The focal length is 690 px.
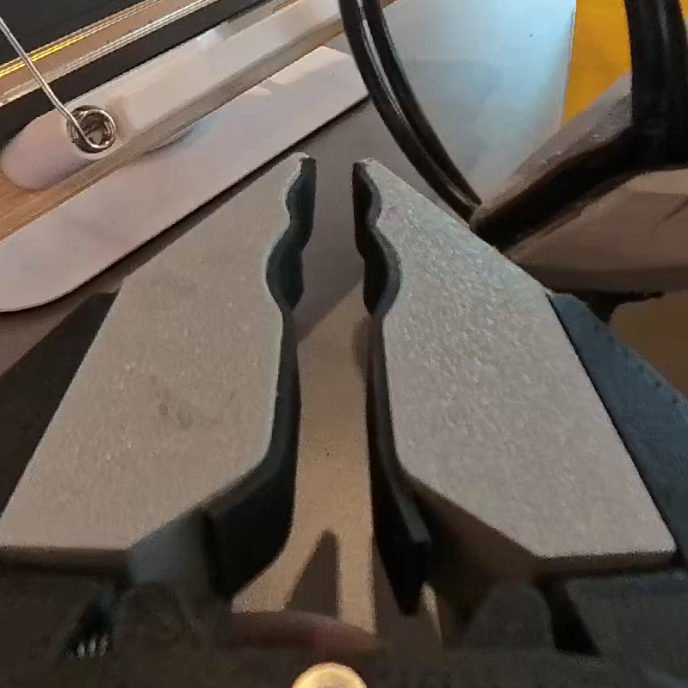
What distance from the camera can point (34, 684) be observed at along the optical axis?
0.185ft

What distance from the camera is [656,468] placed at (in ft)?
0.247

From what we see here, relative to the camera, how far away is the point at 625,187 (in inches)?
4.38

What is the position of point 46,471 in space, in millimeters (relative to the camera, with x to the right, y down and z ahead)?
(-30, 12, 74)

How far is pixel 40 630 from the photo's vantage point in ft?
0.206

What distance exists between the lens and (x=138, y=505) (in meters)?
0.071

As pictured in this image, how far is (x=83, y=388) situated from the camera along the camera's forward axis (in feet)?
0.270

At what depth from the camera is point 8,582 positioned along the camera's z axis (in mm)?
66

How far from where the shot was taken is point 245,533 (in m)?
0.075

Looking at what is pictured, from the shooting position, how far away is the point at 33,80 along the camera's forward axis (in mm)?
159
